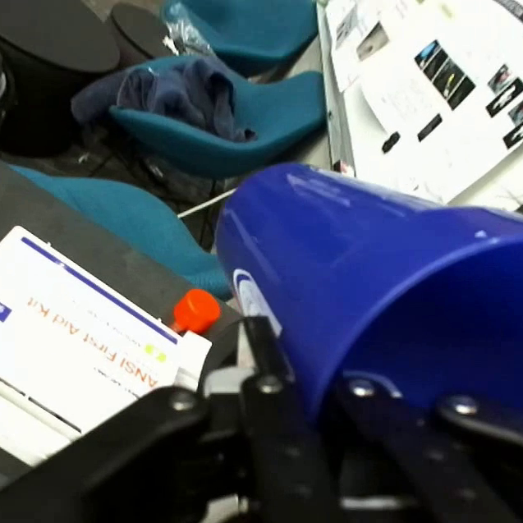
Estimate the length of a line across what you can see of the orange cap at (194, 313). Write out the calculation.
Physical size ≈ 5.1 cm
Opposite edges: (181, 300), (208, 328)
Size in the image = √((208 − 181)² + (328 − 300)²) = 39 px
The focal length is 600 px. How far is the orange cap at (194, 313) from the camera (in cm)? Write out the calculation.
Depth = focal length × physical size / size in the image = 600 × 5.1 / 39 = 78.5 cm
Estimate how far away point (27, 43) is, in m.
1.854
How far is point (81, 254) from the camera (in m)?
0.785
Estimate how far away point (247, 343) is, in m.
0.157
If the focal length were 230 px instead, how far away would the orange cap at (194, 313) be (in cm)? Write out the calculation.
Depth = focal length × physical size / size in the image = 230 × 5.1 / 39 = 30.1 cm
